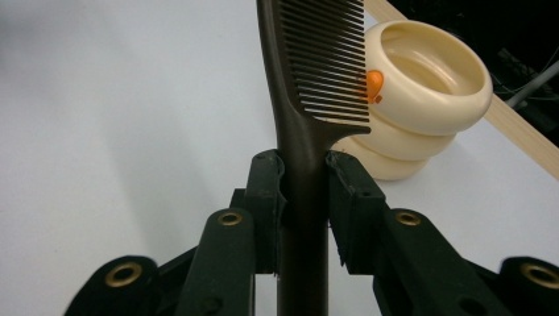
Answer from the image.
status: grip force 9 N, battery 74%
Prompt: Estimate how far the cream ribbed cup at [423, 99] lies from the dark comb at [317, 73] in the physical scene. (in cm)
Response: Around 10.2 cm

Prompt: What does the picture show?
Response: A black gripper holds a dark comb upright over a white surface, with a cream ribbed cup behind it.

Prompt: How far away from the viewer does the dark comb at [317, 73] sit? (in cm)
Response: Around 10.8 cm

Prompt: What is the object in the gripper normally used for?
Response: Combing or styling hair.

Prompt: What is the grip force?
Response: 9 N

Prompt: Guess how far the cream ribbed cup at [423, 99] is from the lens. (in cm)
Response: Around 17.7 cm

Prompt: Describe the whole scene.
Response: Two black gripper fingers hold the handle of a dark comb with its teeth facing right. Behind it, a cream cup with rounded ridges and an orange detail stands on a white tabletop with a wood-coloured edge. The area beyond the table is dark, with some cables visible.

